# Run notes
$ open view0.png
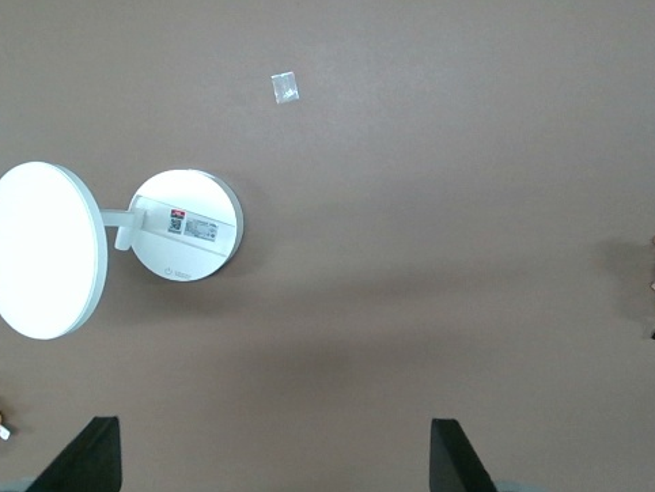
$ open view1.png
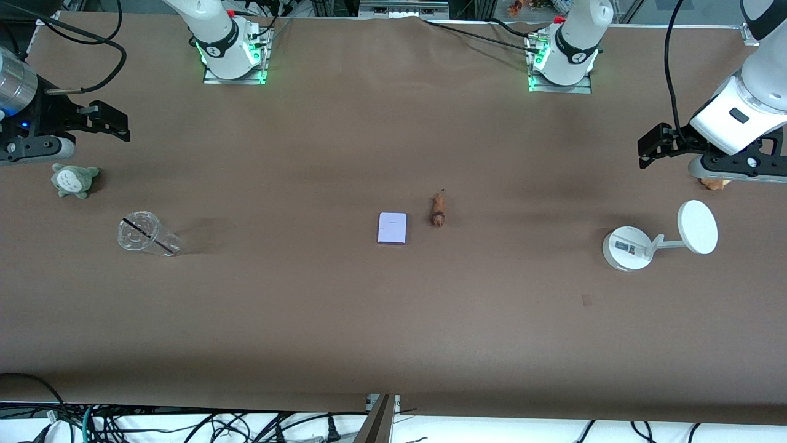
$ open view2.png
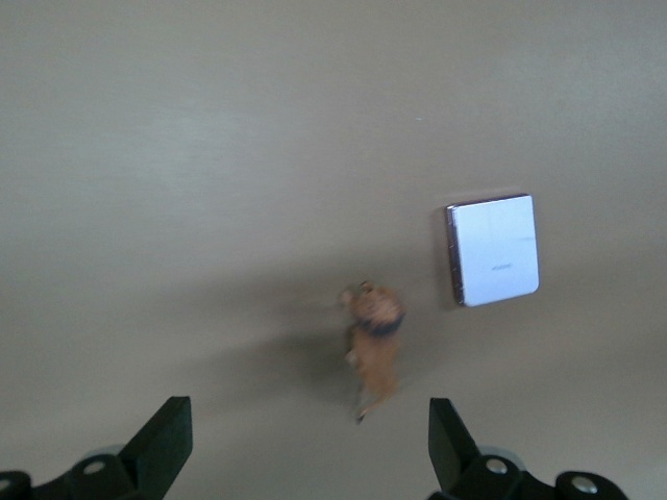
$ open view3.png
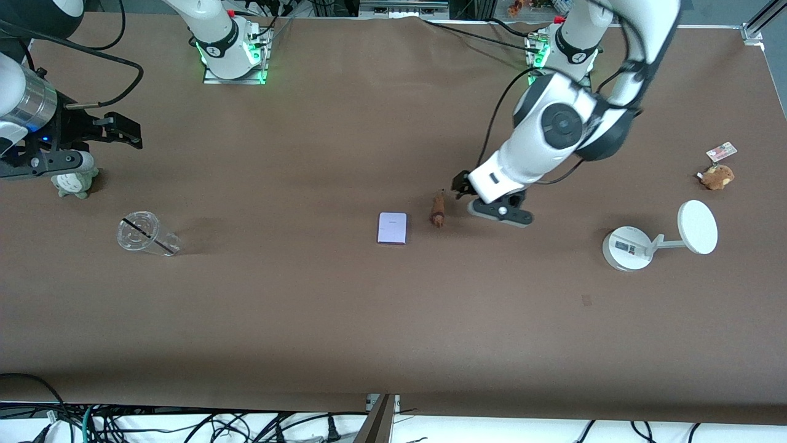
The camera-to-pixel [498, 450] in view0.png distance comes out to sixty centimetres.
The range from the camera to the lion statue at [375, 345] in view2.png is twenty-nine centimetres.
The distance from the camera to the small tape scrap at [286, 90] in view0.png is fifty-five centimetres.
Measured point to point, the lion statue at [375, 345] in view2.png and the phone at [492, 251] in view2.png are thirteen centimetres apart.
